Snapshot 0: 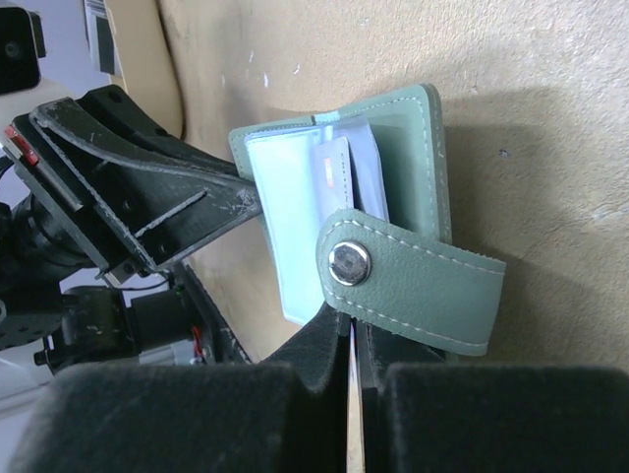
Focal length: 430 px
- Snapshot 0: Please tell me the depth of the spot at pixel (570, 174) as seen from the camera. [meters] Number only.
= 0.089
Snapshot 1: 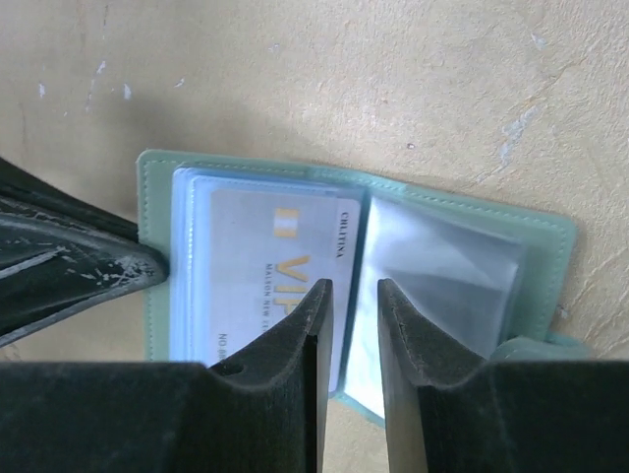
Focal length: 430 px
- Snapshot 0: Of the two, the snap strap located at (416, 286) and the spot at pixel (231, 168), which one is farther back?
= spot at pixel (231, 168)
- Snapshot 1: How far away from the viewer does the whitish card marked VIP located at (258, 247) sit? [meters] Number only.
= 0.154
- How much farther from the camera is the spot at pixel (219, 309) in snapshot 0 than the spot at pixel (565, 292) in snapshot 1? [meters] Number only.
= 0.306
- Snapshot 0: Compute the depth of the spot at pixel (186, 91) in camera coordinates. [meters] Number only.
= 0.374
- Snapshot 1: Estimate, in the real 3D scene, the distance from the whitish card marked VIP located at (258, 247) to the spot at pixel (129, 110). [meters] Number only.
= 0.124
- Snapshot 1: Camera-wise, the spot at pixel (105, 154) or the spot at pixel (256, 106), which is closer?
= spot at pixel (256, 106)
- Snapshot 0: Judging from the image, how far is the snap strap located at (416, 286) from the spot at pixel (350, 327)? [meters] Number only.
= 0.020
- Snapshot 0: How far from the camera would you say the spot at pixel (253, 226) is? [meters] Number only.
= 0.293
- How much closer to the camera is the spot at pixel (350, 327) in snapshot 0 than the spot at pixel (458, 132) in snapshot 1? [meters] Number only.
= 0.046
